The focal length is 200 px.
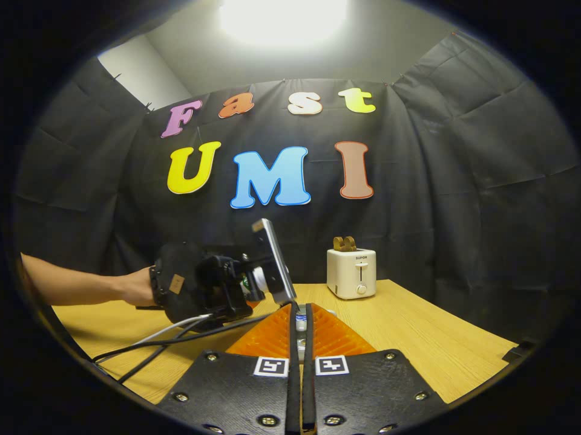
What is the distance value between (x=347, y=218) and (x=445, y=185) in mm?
448

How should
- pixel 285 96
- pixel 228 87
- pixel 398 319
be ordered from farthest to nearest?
pixel 228 87, pixel 285 96, pixel 398 319

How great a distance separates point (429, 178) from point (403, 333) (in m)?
0.685

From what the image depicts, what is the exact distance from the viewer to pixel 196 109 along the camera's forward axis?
1040 mm

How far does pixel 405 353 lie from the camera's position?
17.8 cm

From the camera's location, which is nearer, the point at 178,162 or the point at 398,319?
the point at 398,319

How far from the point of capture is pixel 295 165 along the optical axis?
2.752 feet

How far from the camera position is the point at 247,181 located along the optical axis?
84.9 centimetres

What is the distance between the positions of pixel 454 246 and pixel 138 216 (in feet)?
4.911

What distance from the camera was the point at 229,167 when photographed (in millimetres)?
875

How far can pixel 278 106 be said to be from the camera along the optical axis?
959 millimetres

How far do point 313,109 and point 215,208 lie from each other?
31.47 inches

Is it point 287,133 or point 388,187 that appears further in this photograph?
point 287,133

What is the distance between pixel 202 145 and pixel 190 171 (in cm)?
18.6

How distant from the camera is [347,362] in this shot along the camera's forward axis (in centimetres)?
5.6

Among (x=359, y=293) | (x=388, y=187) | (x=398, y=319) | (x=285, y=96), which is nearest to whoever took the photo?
(x=398, y=319)

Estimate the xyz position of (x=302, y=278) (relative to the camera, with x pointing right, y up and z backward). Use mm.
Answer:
(50, -297, -779)

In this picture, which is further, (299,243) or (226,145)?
(226,145)

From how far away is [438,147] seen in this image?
58.2 centimetres

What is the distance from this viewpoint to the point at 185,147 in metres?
0.928

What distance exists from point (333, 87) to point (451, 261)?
125.9 centimetres

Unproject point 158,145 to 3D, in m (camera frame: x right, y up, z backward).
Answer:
(-0.875, 0.543, -0.967)

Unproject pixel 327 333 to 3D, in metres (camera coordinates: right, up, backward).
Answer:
(0.021, -0.076, -0.090)
